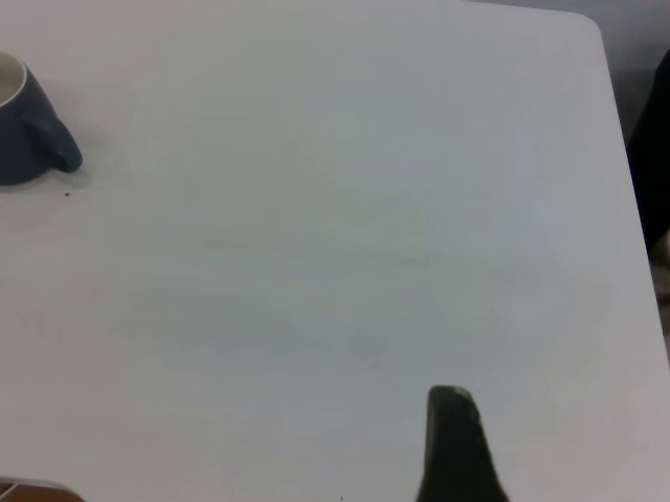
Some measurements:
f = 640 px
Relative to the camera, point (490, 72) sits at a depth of 0.67 m.
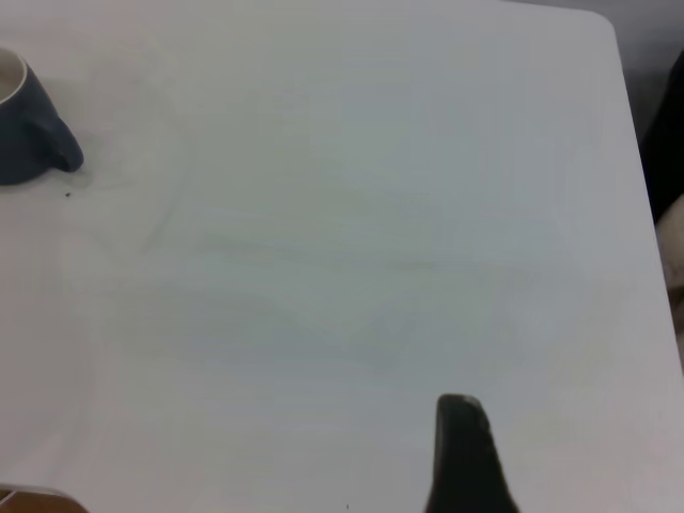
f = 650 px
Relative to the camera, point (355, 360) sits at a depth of 0.50 m.
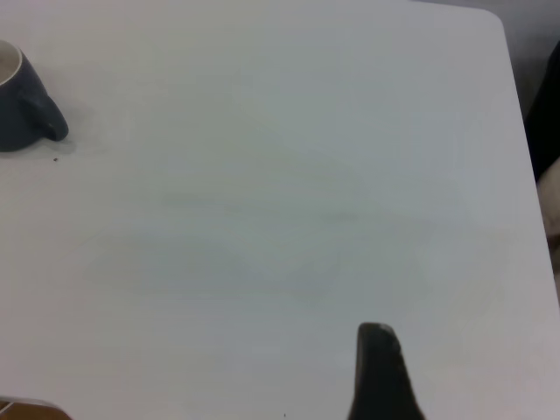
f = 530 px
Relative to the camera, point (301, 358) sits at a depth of 0.47 m.
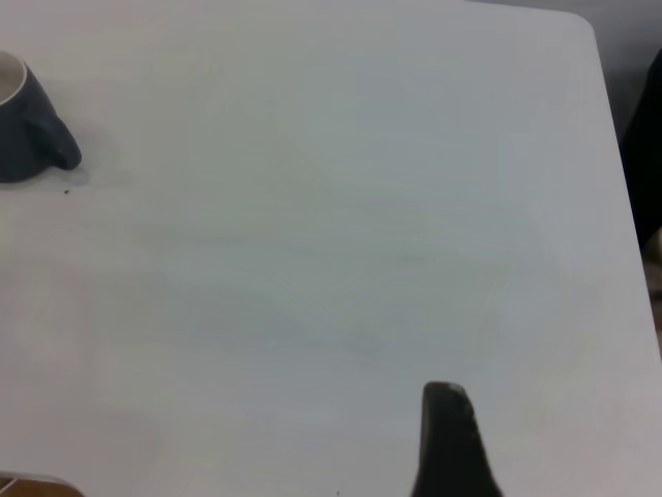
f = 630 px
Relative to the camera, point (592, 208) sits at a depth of 0.58 m.
